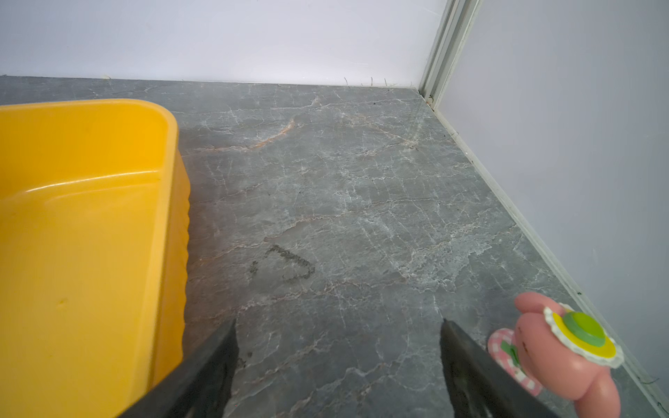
### Does the yellow tub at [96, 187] lie closer than 300 mm to the tips of the claw?
1. Yes
2. No
1. Yes

### Does the pink toy lie closer than 200 mm to the tips of the claw?
1. Yes
2. No
1. Yes

